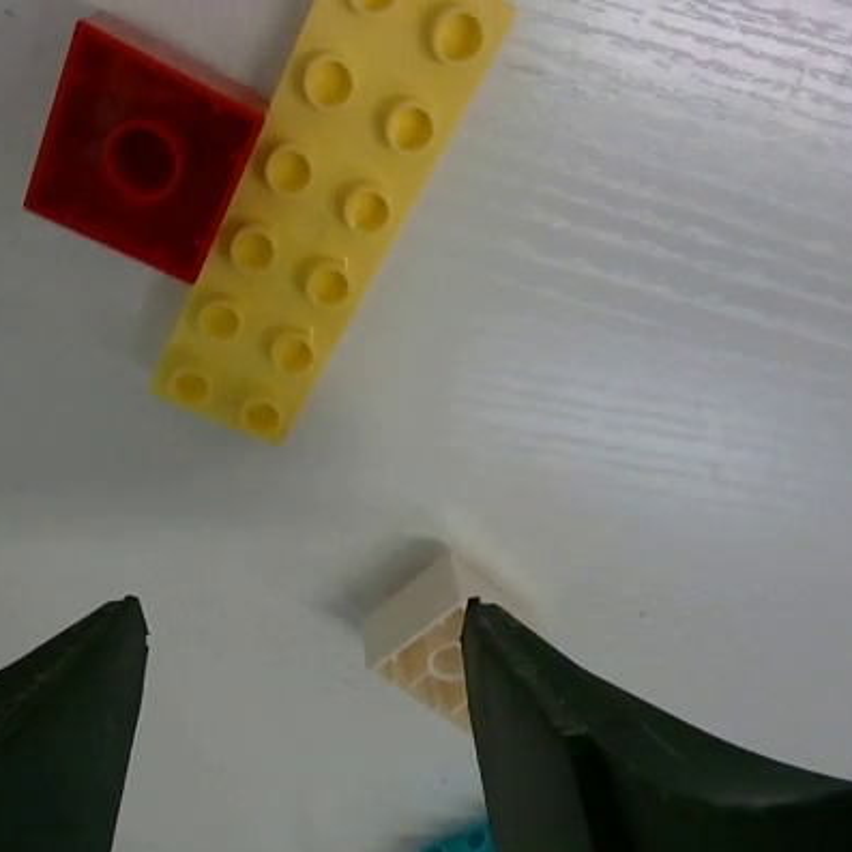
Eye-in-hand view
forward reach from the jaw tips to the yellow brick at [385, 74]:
0.069 meters
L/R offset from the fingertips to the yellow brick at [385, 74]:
right: 0.015 meters
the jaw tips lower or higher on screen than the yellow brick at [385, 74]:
lower
